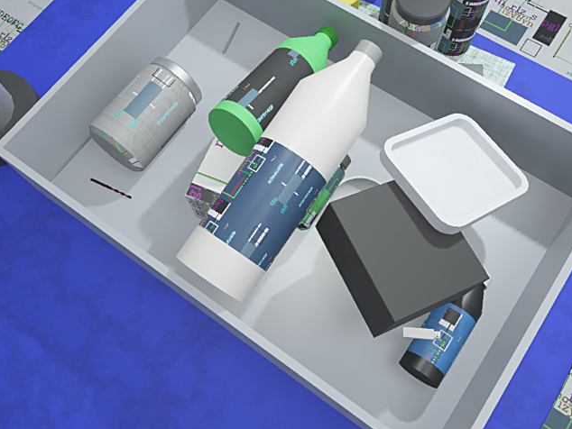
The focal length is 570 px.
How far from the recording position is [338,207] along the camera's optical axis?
0.589 metres

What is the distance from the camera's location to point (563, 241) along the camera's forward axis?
653 mm

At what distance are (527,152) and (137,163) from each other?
49.0 cm

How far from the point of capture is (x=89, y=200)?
29.63 inches

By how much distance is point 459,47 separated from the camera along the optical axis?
792mm

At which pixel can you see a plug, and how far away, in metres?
[420, 333], 0.625 metres

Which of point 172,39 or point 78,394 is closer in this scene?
point 78,394

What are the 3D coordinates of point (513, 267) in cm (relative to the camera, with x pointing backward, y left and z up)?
(-70.2, -28.2, -6.5)

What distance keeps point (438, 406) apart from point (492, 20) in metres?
1.438

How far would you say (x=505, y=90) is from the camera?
65.6cm

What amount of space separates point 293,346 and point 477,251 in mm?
258

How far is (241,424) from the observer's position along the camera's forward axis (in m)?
0.653

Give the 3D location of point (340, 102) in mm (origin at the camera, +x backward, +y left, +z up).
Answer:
(-582, -56, 115)

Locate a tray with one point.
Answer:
(453,172)

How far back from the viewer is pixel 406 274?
57.1 centimetres

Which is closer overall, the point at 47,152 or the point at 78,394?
the point at 78,394

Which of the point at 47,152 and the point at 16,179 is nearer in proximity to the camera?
the point at 47,152

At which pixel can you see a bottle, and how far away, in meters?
[268,89], 0.646 meters

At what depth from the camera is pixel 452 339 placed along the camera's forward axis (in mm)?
627

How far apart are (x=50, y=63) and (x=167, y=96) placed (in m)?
0.246
